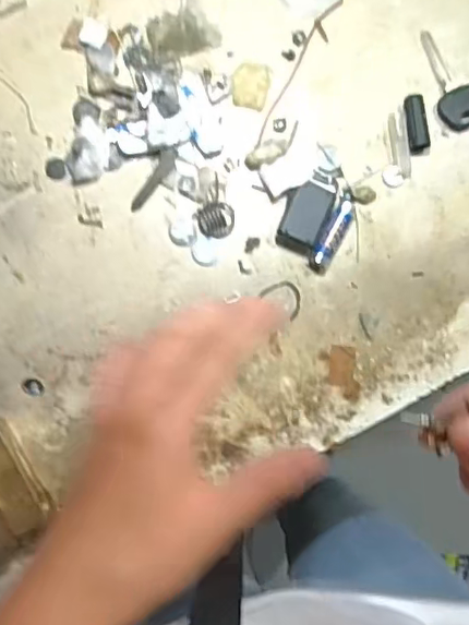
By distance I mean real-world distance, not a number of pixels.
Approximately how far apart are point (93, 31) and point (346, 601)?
41.8cm

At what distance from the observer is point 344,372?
1.511 feet

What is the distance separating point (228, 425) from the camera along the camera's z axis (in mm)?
453

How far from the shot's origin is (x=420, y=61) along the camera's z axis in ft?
1.56

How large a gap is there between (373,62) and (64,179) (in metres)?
0.24

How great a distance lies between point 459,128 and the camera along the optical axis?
0.47m

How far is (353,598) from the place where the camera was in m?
0.38

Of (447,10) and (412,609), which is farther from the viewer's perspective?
(447,10)

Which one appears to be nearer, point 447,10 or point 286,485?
point 286,485

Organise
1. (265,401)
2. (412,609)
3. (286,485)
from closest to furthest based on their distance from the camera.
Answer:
(286,485) < (412,609) < (265,401)

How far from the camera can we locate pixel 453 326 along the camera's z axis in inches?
18.35

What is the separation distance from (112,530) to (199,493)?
0.03 meters

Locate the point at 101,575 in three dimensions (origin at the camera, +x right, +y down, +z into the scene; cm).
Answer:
(-4.6, 9.2, 21.4)

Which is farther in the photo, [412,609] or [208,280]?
[208,280]

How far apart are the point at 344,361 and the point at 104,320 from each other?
0.582 ft

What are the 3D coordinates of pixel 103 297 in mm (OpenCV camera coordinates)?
(-93, -10, 456)

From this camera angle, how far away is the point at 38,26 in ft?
1.51

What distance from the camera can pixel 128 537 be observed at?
219 millimetres

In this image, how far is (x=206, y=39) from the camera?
1.521 feet

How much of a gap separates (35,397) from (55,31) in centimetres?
25.6

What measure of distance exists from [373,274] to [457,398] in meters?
0.23

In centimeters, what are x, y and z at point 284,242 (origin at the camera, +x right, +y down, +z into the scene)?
(3.7, -5.0, 46.2)

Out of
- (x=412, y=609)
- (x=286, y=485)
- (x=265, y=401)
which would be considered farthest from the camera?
(x=265, y=401)
